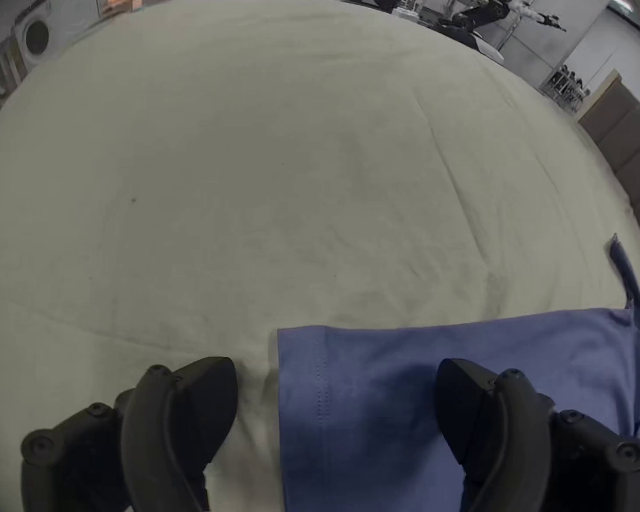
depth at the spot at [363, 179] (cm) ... 14.5
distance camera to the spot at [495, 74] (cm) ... 38.8
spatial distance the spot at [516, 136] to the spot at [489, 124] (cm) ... 6.2
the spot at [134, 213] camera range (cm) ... 11.1
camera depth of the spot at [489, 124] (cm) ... 22.6
